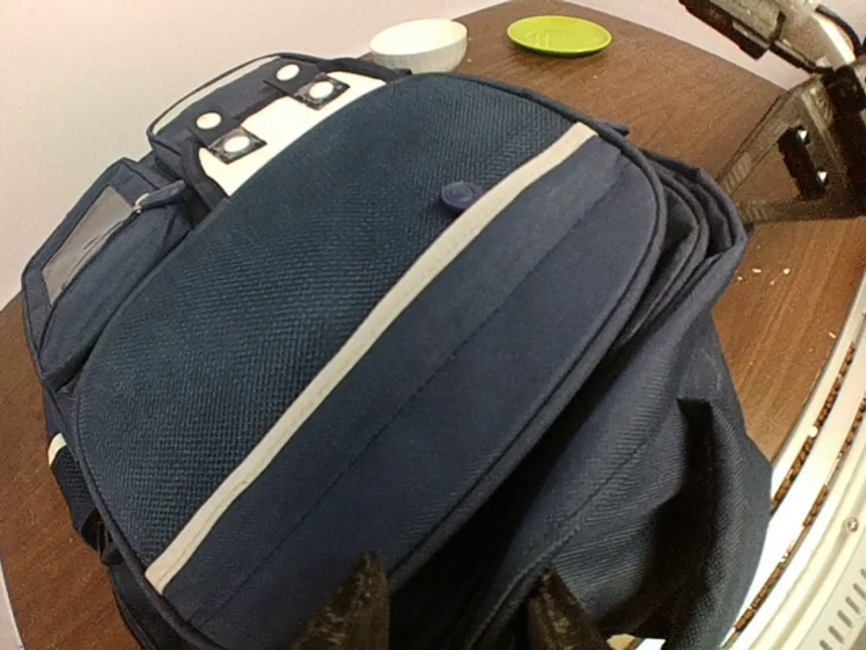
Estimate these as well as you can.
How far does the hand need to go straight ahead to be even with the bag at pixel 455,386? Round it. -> 0.04m
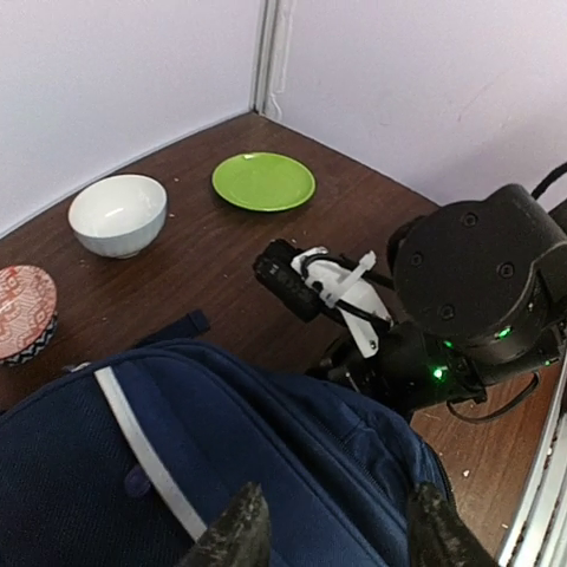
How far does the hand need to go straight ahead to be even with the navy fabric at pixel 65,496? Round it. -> 0.03m
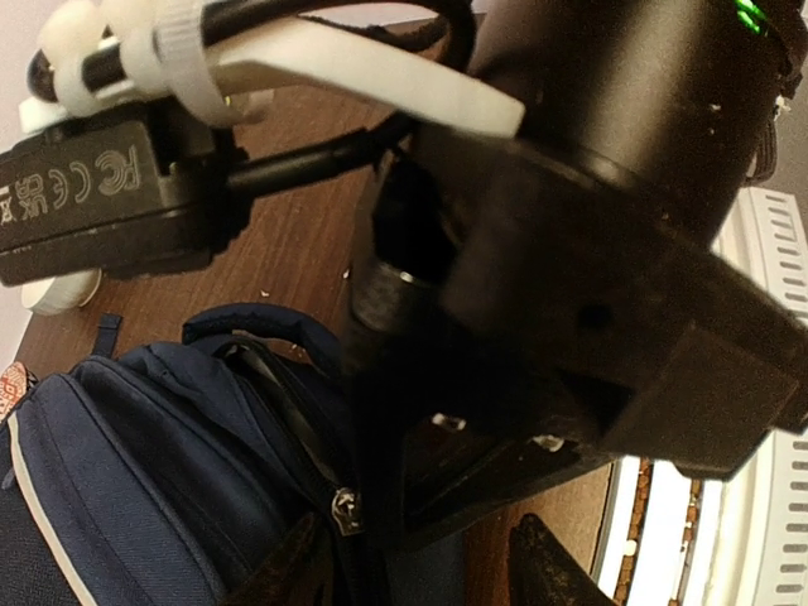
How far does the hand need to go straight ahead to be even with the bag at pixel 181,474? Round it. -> 0.04m
